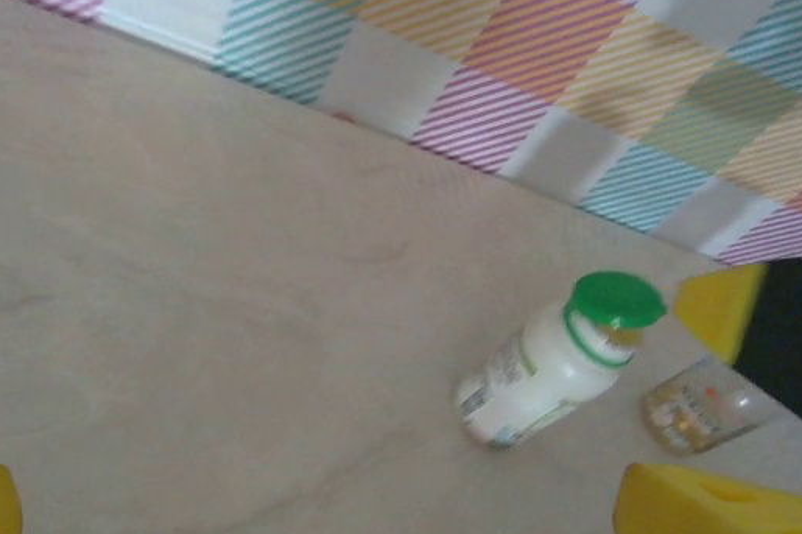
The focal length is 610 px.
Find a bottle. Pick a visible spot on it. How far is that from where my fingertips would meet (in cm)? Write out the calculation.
Where the fingertips would meet: pixel (317, 498), depth ≈ 9.3 cm
Bottle: pixel (572, 351), depth ≈ 29.1 cm
Forward = object depth - fingertip depth = 29.1 - 9.3 = 19.8 cm
Right of the fingertips ≈ 12.3 cm
Down from the fingertips ≈ 0.5 cm
Straight-line distance = √(forward² + right² + down²) = √(19.8² + 12.3² + 0.5²) = 23.3 cm
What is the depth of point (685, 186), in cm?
54.8
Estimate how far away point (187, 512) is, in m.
0.263
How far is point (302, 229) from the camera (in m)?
0.401
